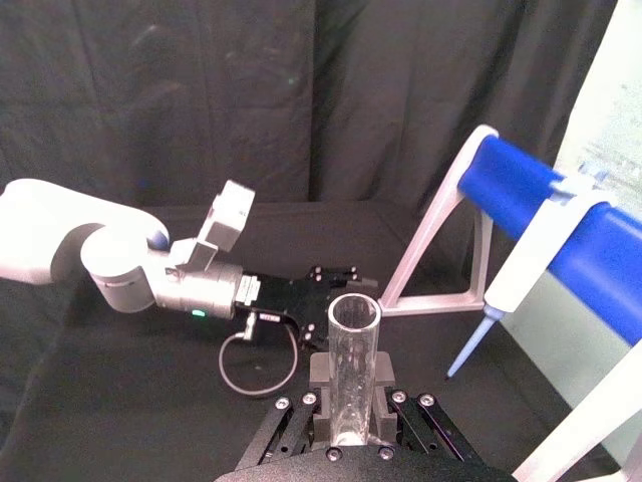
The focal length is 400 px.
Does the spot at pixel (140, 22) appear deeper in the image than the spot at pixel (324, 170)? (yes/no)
No
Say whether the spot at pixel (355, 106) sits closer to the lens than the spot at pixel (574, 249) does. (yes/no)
No
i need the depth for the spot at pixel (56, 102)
26.2 inches
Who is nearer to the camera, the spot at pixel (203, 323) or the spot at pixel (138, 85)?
The spot at pixel (203, 323)
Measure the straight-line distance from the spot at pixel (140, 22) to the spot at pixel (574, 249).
26.5 inches
